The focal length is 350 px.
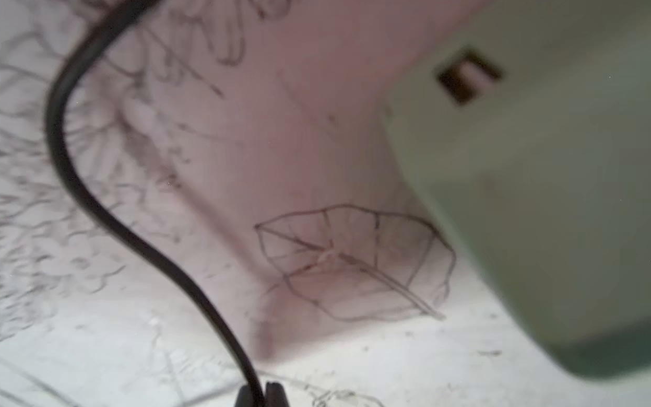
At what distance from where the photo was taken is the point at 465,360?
104 millimetres

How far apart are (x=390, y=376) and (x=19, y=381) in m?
0.127

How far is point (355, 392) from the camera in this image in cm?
11.3

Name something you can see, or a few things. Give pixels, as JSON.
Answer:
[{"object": "green adapter", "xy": [607, 169]}]

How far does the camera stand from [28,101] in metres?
0.054

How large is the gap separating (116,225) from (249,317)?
40mm

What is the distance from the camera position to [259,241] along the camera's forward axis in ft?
0.249

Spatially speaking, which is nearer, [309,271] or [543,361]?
[309,271]

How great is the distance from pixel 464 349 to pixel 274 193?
0.220 ft

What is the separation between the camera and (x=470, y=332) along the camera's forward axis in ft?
0.317

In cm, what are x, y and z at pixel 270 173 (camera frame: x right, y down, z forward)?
(-1.1, -0.5, 6.6)

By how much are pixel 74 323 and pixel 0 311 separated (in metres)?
0.022

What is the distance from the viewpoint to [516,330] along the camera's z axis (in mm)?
97

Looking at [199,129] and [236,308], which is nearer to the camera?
[199,129]

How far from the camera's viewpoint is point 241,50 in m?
0.054

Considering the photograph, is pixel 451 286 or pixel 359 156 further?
pixel 451 286

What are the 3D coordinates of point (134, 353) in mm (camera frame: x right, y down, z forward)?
(-59, 43, 99)

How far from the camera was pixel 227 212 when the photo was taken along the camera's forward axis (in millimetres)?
71
